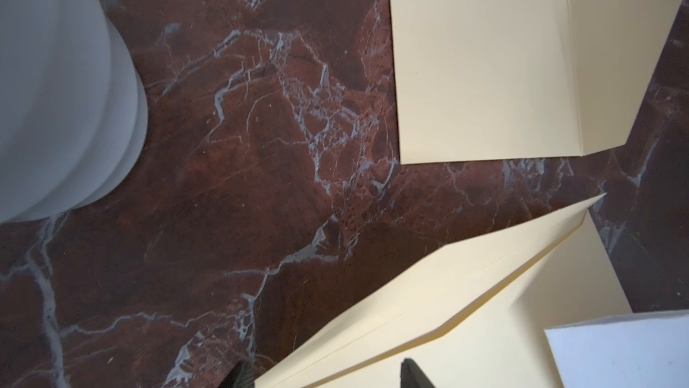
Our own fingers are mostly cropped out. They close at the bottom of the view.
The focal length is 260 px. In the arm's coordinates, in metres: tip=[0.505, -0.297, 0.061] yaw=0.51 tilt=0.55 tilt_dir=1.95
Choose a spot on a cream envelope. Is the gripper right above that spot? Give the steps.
Cream envelope: pixel (522, 76)
Going straight down, the gripper lands at: (322, 334)
Gap right in the picture ≈ 0.115 m
Gap up in the picture ≈ 0.135 m
Picture right, in the arm's axes = (cos(yaw), sin(yaw)) = (cos(0.51), sin(0.51)) = (0.873, 0.488)
Picture up, in the arm's axes = (-sin(yaw), cos(yaw)) = (-0.488, 0.873)
Move = gap right * picture right + gap up * picture up = 0.115 * (0.873, 0.488) + 0.135 * (-0.488, 0.873) = (0.035, 0.174) m
Target = tip + move = (0.505, -0.297) + (0.035, 0.174) = (0.540, -0.123) m
Distance to move = sqrt(0.035^2 + 0.174^2) = 0.177 m
Lined up (within 0.02 m)? 0.177 >= 0.02, so no
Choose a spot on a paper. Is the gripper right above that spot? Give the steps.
Paper: pixel (628, 360)
Going straight down, the gripper lands at: (322, 334)
Gap right in the picture ≈ 0.141 m
Gap up in the picture ≈ -0.007 m
Picture right, in the arm's axes = (cos(yaw), sin(yaw)) = (cos(0.51), sin(0.51)) = (0.873, 0.488)
Picture up, in the arm's axes = (-sin(yaw), cos(yaw)) = (-0.488, 0.873)
Move = gap right * picture right + gap up * picture up = 0.141 * (0.873, 0.488) + (-0.007) * (-0.488, 0.873) = (0.127, 0.063) m
Target = tip + move = (0.505, -0.297) + (0.127, 0.063) = (0.632, -0.234) m
Distance to move = sqrt(0.127^2 + 0.063^2) = 0.142 m
Lined up (within 0.02 m)? 0.142 >= 0.02, so no
